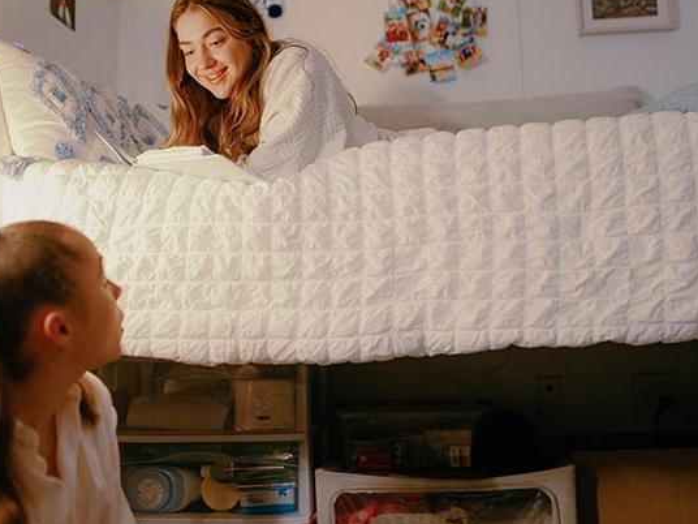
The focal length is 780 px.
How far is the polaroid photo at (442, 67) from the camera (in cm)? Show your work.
Edge pixels: (440, 48), (440, 82)
Actual span ≈ 9.9 cm
Span in pixels = 82 - 48 = 34 px
Depth = focal length × actual span / span in pixels = 780 × 9.9 / 34 = 227.1 cm
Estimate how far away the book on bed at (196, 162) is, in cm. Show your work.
Edge pixels: (134, 157), (258, 178)
Actual span ≈ 20.2 cm
Span in pixels = √((258 - 134)² + (178 - 157)²) = 126 px
Depth = focal length × actual span / span in pixels = 780 × 20.2 / 126 = 125.0 cm
